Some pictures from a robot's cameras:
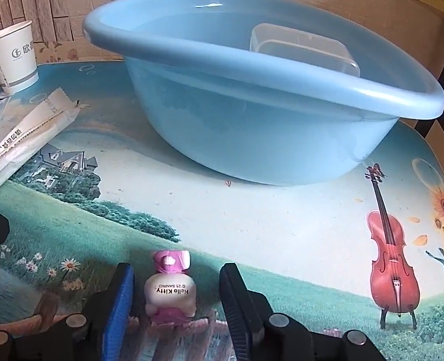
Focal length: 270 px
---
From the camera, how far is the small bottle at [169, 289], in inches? 4.0 inches
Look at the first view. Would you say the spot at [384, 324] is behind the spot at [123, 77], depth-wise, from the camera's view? no
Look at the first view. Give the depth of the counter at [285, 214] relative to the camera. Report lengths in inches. 6.3 inches
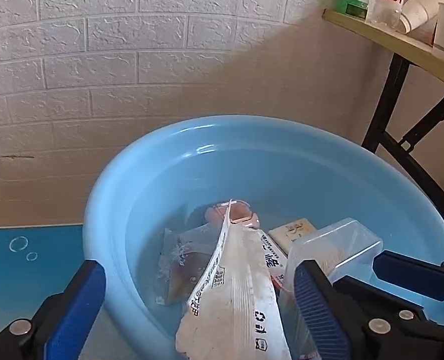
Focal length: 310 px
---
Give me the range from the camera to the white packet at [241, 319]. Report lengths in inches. 4.8 inches
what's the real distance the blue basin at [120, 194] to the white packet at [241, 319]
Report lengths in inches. 4.3 inches
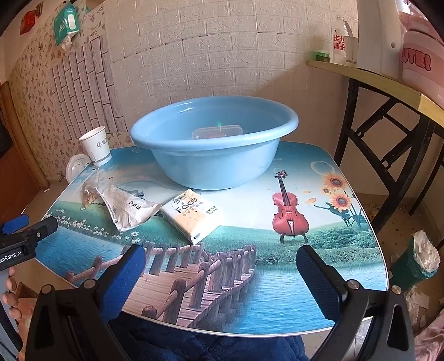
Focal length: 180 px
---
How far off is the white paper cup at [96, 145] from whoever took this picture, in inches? 13.2 inches
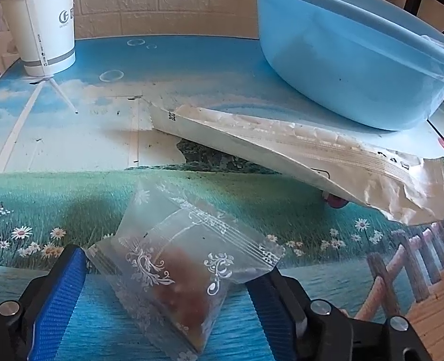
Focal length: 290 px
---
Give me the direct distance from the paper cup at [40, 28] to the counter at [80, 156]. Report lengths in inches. 5.2 inches
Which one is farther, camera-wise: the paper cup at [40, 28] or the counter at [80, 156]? the paper cup
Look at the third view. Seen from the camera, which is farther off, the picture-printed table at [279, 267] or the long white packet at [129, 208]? the long white packet
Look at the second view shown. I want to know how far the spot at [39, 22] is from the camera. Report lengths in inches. 17.9 inches
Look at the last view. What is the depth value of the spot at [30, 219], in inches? 4.8 inches
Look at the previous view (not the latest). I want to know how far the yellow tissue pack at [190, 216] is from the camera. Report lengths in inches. 7.4 inches
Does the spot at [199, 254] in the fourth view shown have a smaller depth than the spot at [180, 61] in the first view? no
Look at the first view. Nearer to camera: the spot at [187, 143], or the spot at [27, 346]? the spot at [27, 346]
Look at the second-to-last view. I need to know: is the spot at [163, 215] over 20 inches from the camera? no
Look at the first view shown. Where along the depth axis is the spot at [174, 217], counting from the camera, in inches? 5.8 inches
